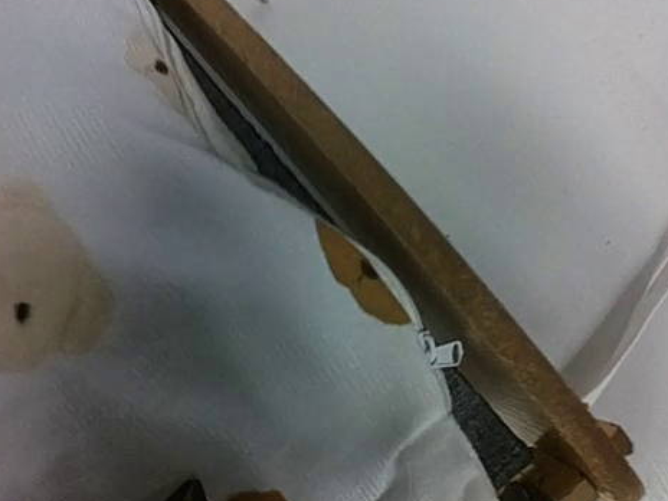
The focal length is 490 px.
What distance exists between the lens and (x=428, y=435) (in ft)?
0.34

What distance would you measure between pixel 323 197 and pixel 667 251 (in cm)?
19.7

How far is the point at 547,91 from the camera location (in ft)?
0.79

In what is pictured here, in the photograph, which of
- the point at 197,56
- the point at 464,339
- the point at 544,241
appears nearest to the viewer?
the point at 464,339

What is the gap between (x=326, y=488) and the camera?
0.320ft

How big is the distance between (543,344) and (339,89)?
0.17m

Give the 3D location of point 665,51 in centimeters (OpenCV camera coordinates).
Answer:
(20.8, -12.9, 24.3)

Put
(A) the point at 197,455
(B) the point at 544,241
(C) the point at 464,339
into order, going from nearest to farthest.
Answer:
1. (A) the point at 197,455
2. (C) the point at 464,339
3. (B) the point at 544,241

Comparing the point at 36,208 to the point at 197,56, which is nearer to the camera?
the point at 36,208

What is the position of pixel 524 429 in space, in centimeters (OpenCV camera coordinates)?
(5.5, 5.2, 12.8)

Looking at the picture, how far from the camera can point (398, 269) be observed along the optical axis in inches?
5.25

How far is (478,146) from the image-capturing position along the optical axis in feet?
0.78

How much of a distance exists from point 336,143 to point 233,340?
58 mm

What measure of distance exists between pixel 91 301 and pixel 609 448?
0.433ft

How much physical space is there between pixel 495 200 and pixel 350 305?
15.3cm

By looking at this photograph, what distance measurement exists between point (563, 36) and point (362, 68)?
0.12 meters

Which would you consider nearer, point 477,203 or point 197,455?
point 197,455

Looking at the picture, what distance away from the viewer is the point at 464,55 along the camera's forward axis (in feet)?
0.81

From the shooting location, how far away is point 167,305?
0.10m

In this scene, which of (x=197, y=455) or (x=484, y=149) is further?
(x=484, y=149)

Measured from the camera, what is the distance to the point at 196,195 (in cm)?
10.4

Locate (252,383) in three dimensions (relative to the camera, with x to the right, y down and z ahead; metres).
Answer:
(-0.017, 0.028, 0.099)

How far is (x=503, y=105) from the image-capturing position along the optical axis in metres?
0.24
